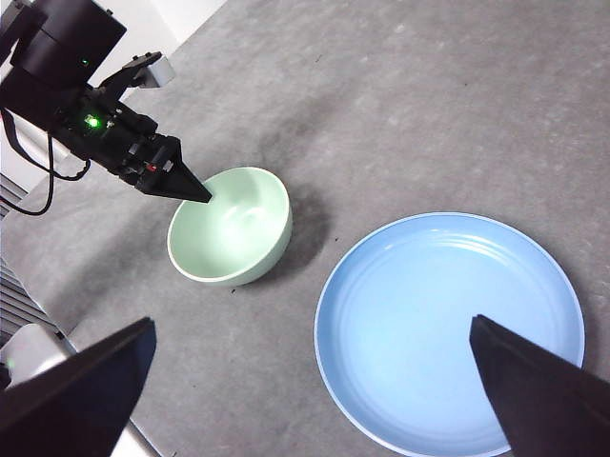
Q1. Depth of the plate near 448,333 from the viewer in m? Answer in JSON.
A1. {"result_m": 0.347}

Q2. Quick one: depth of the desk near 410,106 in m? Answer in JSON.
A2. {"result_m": 0.515}

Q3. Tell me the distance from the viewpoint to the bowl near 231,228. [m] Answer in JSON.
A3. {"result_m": 0.491}

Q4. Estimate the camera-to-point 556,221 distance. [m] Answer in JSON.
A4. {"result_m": 0.371}

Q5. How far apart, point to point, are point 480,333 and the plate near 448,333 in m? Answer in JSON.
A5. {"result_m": 0.248}

